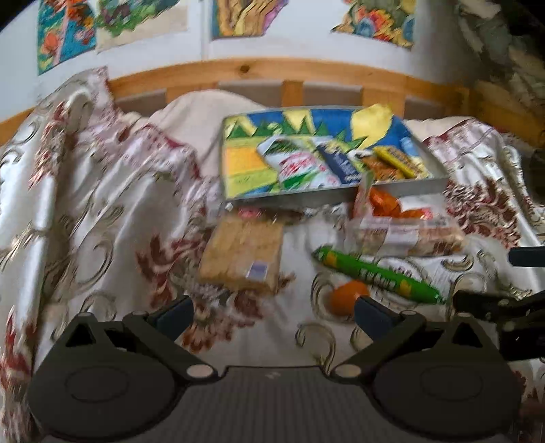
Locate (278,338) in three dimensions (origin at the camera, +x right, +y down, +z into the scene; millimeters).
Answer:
(3, 79, 185)

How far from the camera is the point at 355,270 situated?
238 millimetres

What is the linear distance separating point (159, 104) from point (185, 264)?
17.35 inches

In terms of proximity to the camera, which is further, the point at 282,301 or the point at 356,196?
the point at 356,196

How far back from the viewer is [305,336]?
0.603 ft

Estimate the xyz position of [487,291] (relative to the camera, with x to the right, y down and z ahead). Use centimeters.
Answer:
(20.6, 5.3, 17.4)

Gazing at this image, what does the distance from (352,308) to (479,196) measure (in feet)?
1.044

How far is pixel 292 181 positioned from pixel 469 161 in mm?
348

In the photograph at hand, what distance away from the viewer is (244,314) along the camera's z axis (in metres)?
0.206

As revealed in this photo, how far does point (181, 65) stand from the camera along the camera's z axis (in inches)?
16.83

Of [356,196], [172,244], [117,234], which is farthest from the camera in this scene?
[356,196]

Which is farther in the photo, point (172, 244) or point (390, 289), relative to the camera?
point (172, 244)

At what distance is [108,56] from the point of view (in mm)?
412

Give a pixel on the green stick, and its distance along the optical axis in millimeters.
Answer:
(374,276), 225 millimeters

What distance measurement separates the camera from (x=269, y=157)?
38.7cm

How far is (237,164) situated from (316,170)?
131 mm

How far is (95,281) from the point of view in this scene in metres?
0.165

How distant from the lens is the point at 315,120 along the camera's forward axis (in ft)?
1.542
